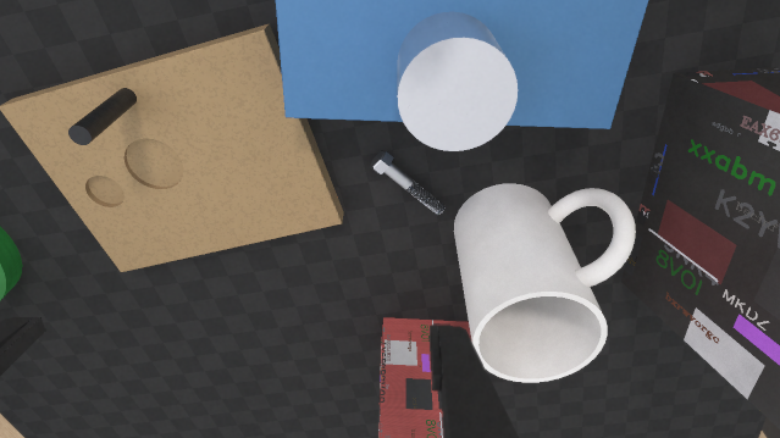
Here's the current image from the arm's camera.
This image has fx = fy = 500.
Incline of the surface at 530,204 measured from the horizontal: 90 deg
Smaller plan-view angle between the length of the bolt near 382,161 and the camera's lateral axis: 43 deg
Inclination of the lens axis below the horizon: 55 deg
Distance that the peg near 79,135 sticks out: 2 inches
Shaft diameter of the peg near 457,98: 2 inches
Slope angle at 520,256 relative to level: 90 deg
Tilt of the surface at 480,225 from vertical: 0 deg
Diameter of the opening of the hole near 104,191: 1 inch
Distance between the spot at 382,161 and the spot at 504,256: 3 inches
